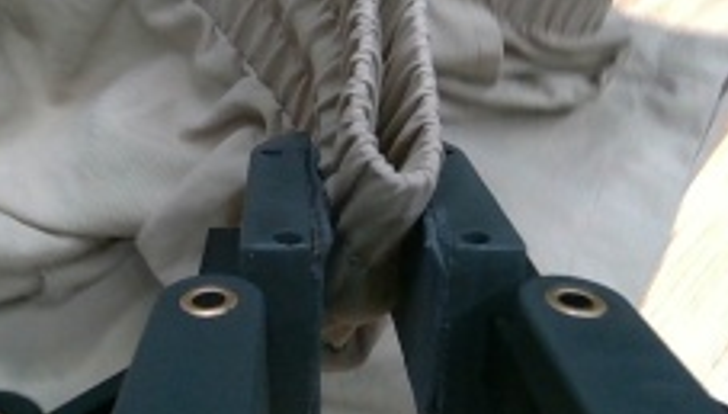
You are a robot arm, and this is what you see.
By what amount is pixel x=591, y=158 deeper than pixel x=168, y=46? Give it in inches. 1.0 in
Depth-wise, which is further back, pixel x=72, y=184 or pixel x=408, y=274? pixel x=72, y=184
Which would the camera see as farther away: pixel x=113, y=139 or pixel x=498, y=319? pixel x=113, y=139
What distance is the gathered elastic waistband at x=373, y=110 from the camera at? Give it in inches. 3.8 in
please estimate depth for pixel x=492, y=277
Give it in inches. 3.2 in
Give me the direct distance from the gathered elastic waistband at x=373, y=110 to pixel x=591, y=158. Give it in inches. 4.7 in
